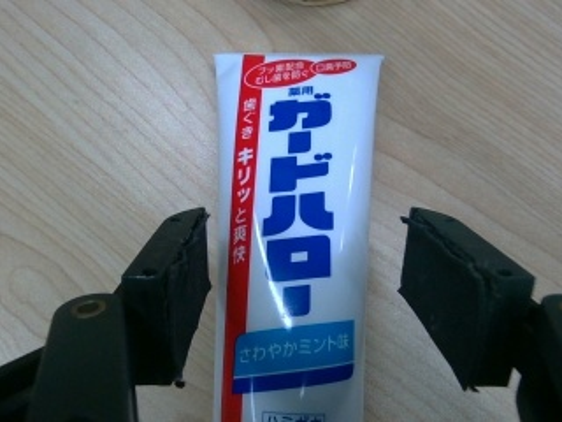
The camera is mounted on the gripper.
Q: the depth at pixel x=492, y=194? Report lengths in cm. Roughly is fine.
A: 14 centimeters
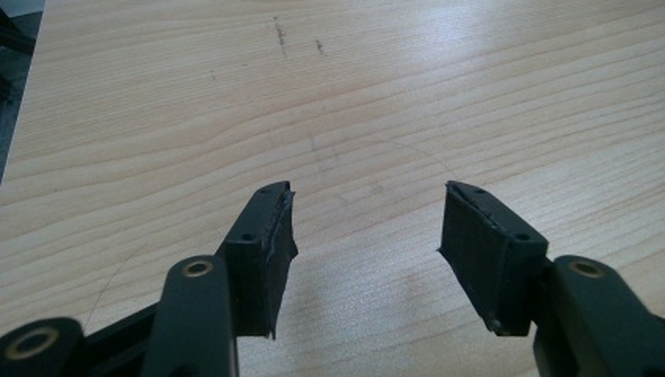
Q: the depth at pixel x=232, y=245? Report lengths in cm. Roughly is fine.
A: 7 centimeters
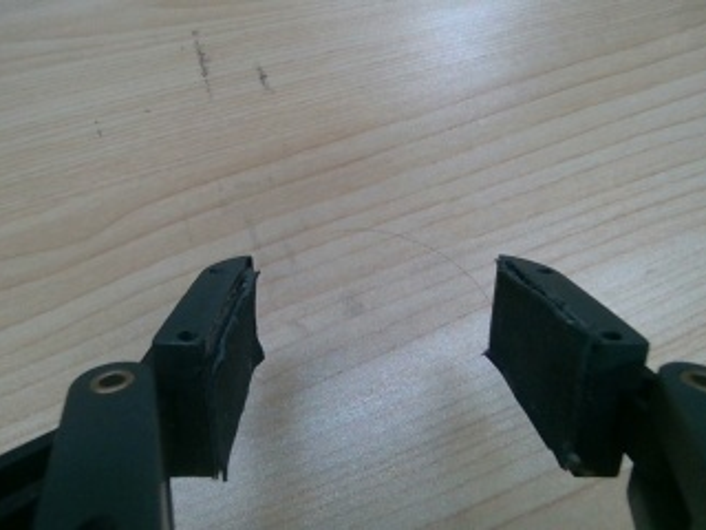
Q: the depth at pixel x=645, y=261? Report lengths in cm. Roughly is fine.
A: 14 centimeters
